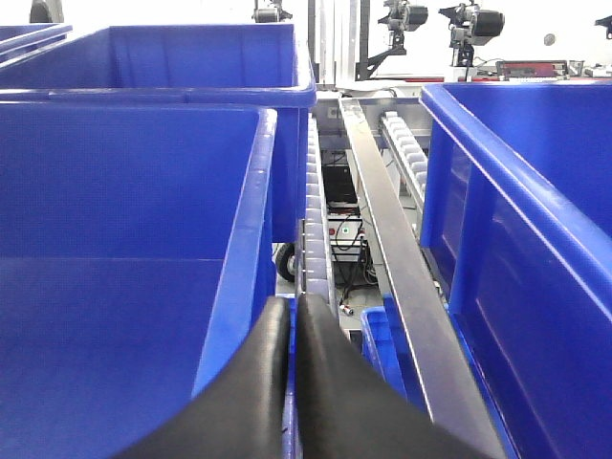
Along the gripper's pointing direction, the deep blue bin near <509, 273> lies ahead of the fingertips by 17.4 cm.
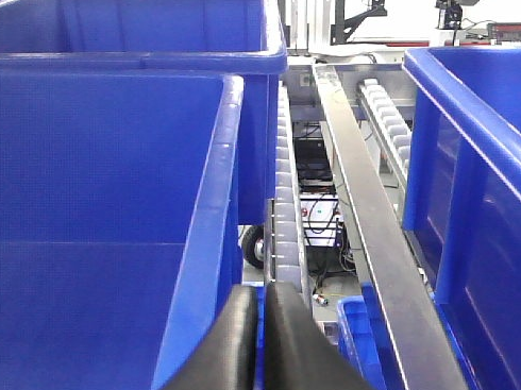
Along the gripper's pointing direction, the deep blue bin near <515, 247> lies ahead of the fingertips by 16.1 cm.
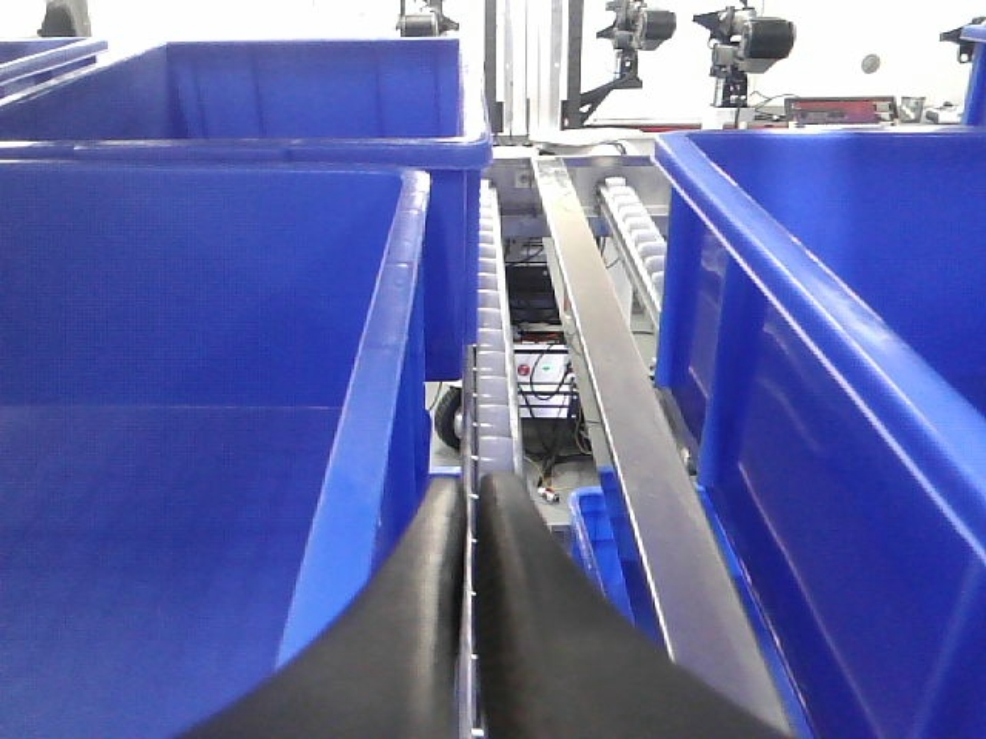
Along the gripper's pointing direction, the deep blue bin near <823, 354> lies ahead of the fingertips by 12.1 cm.
